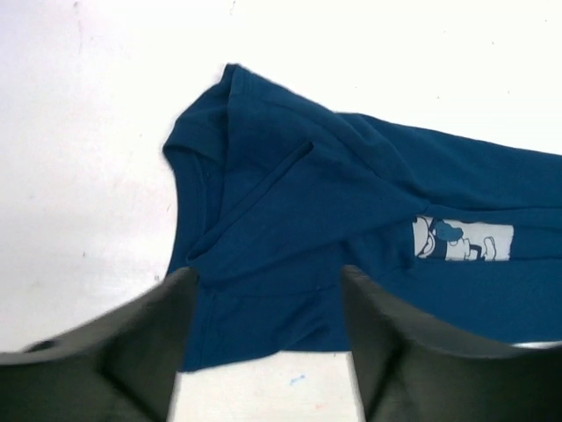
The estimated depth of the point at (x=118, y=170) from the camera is 286 millimeters.
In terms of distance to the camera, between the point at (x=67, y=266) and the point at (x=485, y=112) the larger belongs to the point at (x=485, y=112).
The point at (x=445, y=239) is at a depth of 351 millimeters.
